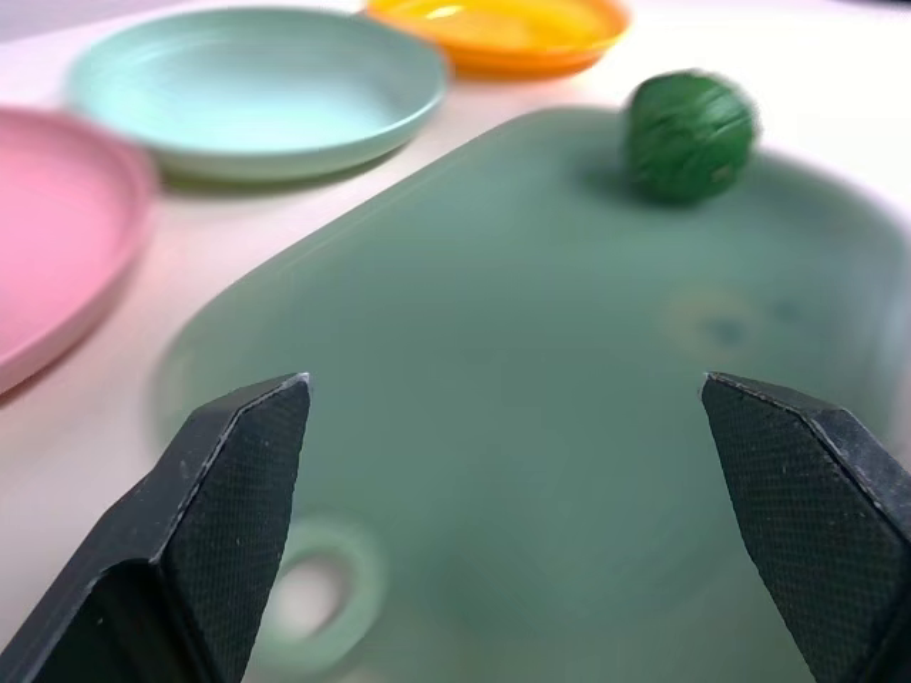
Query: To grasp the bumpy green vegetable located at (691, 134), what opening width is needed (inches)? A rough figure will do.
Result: Probably around 2 inches.
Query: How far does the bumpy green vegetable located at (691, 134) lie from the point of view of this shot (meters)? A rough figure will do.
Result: The bumpy green vegetable located at (691, 134) sits about 0.23 meters away.
